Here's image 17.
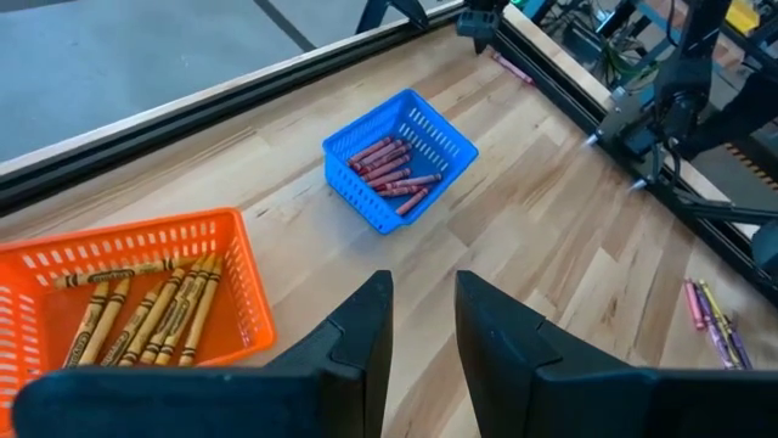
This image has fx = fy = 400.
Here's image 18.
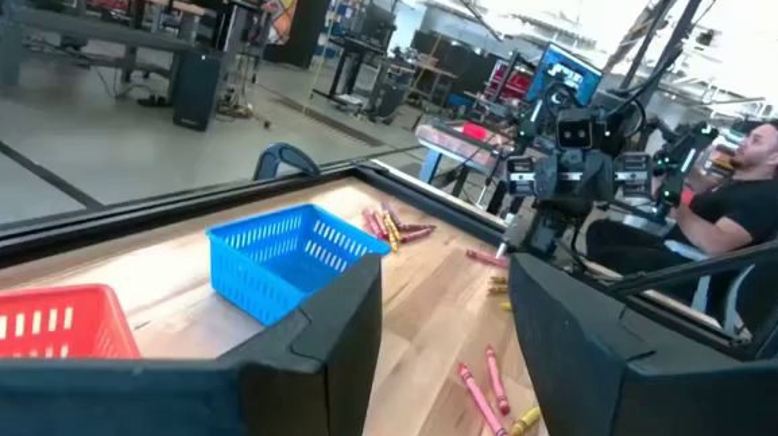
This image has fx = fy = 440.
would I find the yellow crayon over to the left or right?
Right

